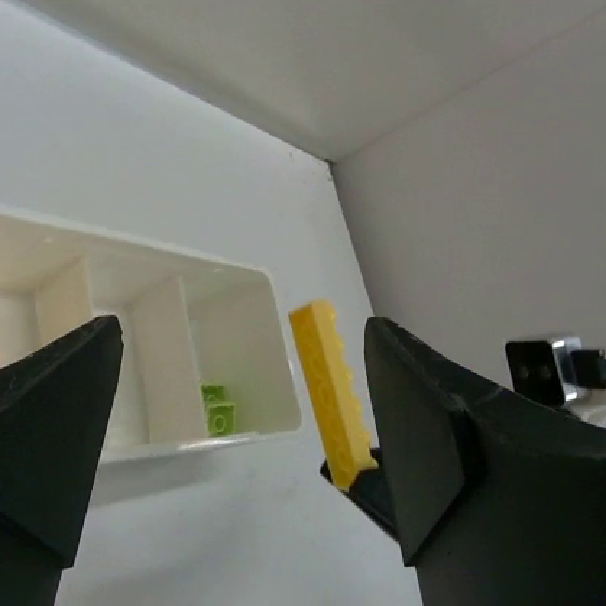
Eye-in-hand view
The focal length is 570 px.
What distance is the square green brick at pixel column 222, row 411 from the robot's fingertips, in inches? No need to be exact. 13 inches, roughly.
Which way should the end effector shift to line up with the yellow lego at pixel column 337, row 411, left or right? Looks like right.
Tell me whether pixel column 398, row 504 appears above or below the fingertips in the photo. In the photo, pixel column 398, row 504 is below the fingertips.
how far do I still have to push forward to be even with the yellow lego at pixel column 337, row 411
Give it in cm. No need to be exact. Approximately 4 centimeters.
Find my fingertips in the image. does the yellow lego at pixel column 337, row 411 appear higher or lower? In the image, the yellow lego at pixel column 337, row 411 appears lower than the fingertips.
